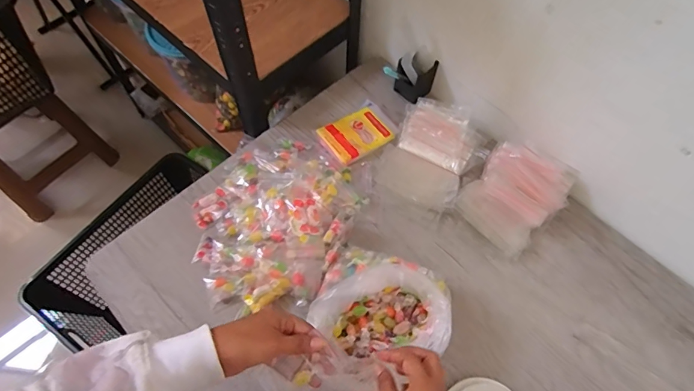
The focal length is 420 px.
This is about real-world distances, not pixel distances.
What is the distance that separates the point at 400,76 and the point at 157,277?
1.816 feet

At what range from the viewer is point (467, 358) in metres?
0.62

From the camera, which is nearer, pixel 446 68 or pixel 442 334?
pixel 442 334

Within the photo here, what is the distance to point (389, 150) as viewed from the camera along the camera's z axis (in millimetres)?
768

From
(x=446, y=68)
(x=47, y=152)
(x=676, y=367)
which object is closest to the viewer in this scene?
(x=676, y=367)

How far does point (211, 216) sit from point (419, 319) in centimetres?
36.9

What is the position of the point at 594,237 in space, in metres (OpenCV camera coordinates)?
(0.415, 0.070, 0.710)

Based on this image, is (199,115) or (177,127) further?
(177,127)

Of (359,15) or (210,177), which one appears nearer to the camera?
(210,177)

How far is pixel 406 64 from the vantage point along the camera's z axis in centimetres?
78.0

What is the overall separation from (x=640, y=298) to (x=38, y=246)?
7.090 ft

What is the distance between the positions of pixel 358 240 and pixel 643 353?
45.6 cm

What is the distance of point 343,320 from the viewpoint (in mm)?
597

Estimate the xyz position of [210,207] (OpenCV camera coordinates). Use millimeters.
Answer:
(-227, 20, 705)

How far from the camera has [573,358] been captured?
62.7cm

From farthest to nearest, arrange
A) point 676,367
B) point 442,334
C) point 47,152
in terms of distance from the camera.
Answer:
1. point 47,152
2. point 676,367
3. point 442,334

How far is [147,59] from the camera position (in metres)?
1.22

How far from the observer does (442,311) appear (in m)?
0.56

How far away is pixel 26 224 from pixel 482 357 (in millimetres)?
1882

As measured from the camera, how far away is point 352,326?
59.3 cm

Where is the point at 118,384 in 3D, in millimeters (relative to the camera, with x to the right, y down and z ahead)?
(-205, 170, 380)

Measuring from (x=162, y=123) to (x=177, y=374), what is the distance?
1283mm

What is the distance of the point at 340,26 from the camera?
0.81 metres
